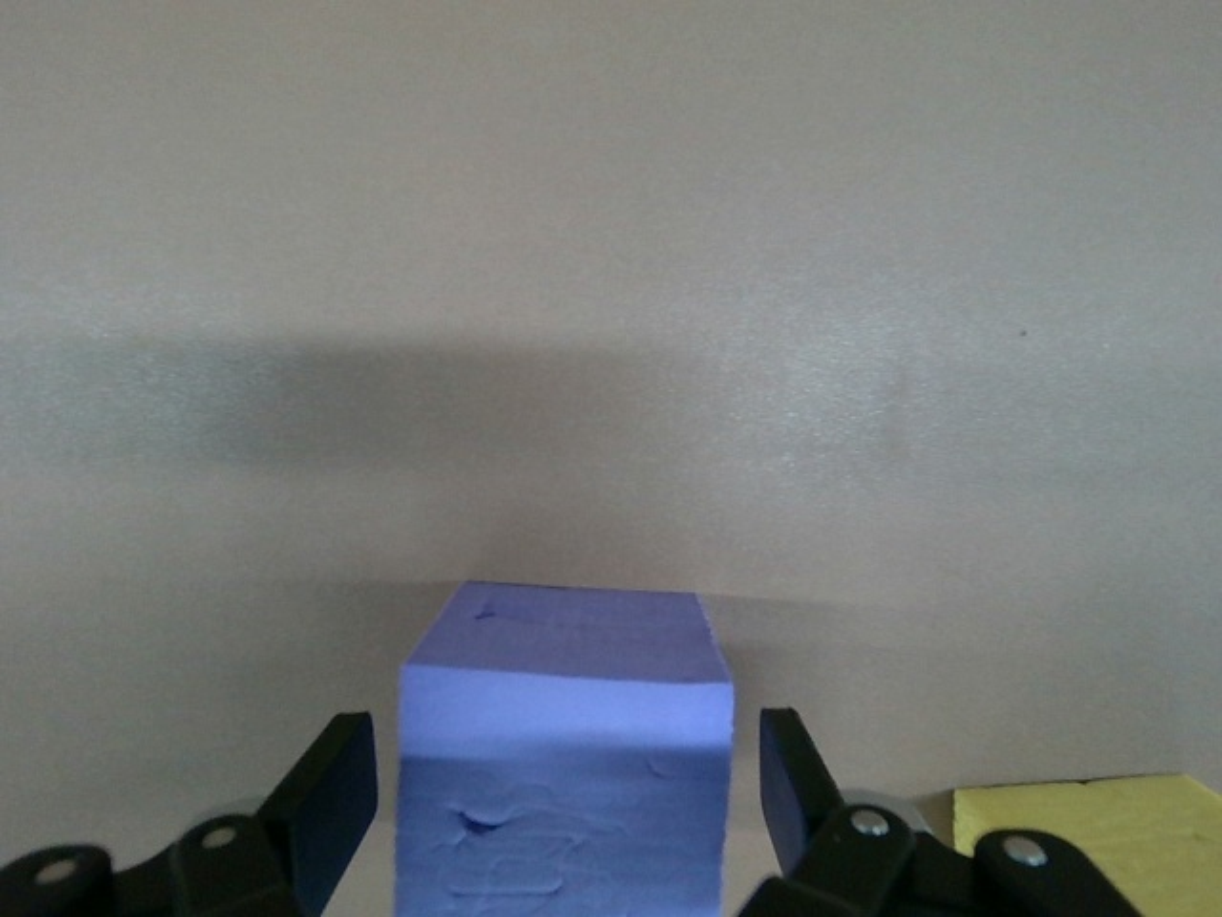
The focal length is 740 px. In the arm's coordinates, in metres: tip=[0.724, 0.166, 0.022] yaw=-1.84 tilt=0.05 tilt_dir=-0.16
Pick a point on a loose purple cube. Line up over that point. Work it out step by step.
Loose purple cube: at (568, 660)
Where the gripper would land: (566, 730)
Error right in the image ≈ 0.002 m
Error up in the image ≈ 0.026 m
Image right, in the arm's axes = (cos(yaw), sin(yaw)) = (cos(-1.84), sin(-1.84)) = (-0.266, -0.964)
Image up, in the arm's axes = (-sin(yaw), cos(yaw)) = (0.964, -0.266)
Move = error right × image right + error up × image up = 0.002 × (-0.266, -0.964) + 0.026 × (0.964, -0.266) = (0.025, -0.009) m
Goal = tip + move = (0.724, 0.166) + (0.025, -0.009) = (0.749, 0.157) m
Distance to move = √(0.025² + (-0.009)²) = 0.027 m
Lined up before moving (within 0.02 m)? 0.027 ≥ 0.02, so no
